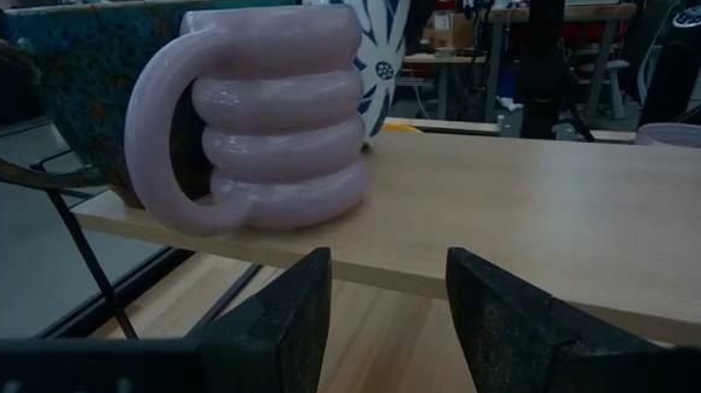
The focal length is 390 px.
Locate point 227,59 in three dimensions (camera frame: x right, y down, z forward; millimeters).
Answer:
(-50, -55, 160)

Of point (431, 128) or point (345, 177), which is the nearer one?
point (345, 177)

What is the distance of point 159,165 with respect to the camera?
14.0 cm

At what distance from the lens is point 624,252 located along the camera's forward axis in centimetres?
17.2

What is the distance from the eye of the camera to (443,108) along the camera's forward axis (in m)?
3.318

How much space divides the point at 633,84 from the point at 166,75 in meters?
3.077

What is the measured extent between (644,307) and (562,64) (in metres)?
0.517

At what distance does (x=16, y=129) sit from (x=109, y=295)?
13.844 ft

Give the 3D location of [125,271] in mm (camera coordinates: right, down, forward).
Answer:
(-222, 74, 388)

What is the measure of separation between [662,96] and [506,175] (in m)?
1.683

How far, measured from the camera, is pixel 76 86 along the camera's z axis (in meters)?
0.189

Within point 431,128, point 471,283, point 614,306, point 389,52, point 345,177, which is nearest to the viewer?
point 471,283

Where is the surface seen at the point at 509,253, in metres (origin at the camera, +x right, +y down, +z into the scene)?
(0.072, 0.026, 0.176)

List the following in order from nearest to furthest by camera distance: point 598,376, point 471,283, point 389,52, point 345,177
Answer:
point 598,376 → point 471,283 → point 345,177 → point 389,52

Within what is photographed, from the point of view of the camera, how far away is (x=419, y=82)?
3464 millimetres

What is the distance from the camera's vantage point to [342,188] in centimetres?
19.7

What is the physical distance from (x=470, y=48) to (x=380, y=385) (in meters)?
3.041

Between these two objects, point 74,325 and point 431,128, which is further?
point 431,128

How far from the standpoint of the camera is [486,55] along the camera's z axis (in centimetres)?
277.4

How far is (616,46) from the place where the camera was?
2.484 meters

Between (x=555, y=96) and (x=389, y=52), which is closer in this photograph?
(x=389, y=52)

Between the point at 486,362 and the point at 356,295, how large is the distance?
0.952 ft

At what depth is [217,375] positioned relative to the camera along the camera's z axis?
38mm
